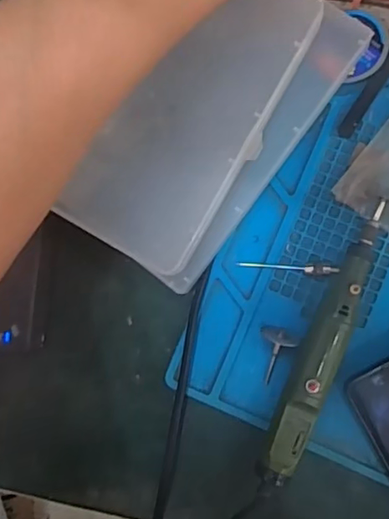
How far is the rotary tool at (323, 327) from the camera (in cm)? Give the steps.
Opposite edges: (381, 199), (271, 479)
True size across the line of sight ≈ 17.7 cm
Size in the image = √((381 − 271)² + (479 − 199)²) = 301 px
Focal length ≈ 550 px
Distance = focal length × true size / size in the image = 550 × 17.7 / 301 = 32.3 cm
